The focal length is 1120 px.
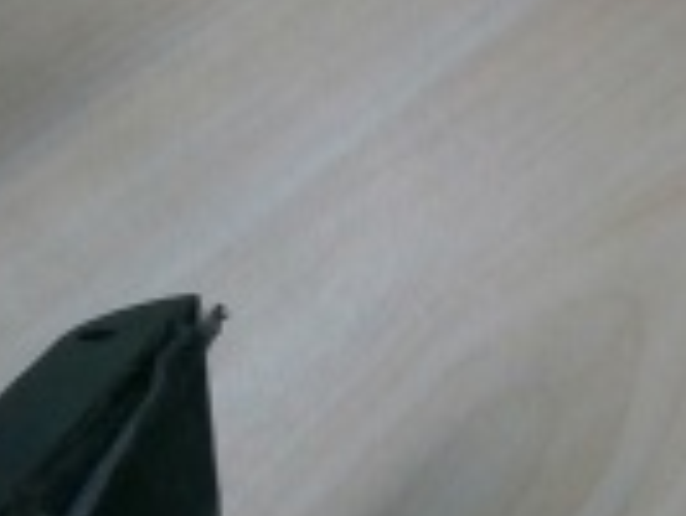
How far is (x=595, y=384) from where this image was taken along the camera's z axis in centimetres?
15.8

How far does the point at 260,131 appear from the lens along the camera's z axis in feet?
0.568

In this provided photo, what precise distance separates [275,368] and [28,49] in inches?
2.47

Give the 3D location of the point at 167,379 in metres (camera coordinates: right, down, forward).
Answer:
(-0.013, 0.009, 0.088)

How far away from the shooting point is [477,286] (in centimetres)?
16.4

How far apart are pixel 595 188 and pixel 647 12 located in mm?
43

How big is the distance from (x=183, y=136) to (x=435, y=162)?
0.124 ft

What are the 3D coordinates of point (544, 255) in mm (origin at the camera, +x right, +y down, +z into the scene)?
(31, 0, 168)

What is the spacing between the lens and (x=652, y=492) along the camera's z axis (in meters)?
0.150

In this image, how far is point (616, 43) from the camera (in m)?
0.194

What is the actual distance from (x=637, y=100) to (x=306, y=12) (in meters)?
0.057

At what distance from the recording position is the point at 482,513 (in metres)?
0.146

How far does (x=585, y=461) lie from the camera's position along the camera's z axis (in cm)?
15.1

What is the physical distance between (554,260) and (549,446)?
0.030 meters

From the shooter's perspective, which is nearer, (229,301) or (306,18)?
(229,301)

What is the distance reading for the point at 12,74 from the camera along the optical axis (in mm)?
172

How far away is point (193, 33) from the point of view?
0.594 feet

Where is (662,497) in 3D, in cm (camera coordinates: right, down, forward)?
(4.4, 3.3, 15.0)

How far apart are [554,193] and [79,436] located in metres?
0.112
